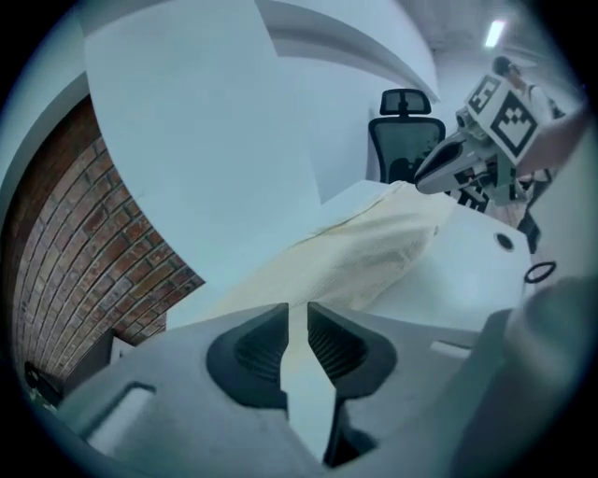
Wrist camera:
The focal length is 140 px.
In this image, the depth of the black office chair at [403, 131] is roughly 647 mm.
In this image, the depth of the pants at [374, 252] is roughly 256 mm.
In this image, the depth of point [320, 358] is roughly 86 mm.
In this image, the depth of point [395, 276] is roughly 206 mm.
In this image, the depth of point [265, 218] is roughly 372 mm.
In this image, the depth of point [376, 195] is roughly 408 mm.
